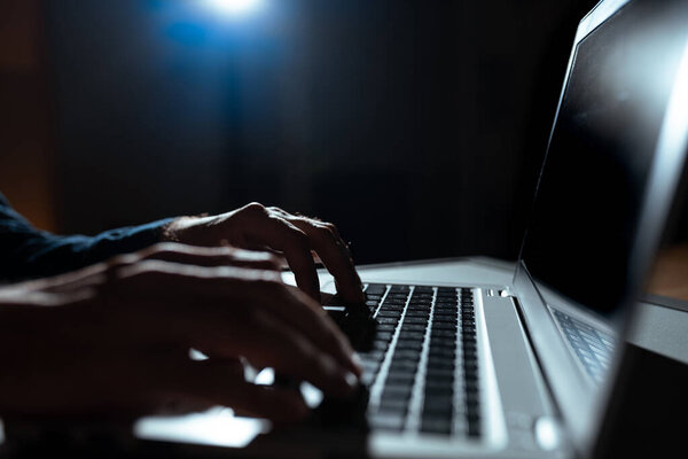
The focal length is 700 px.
How far away from the viewer does the laptop keyboard at pixel column 423, row 360 sit, in millimeters? Reply in plain English.

564 mm.

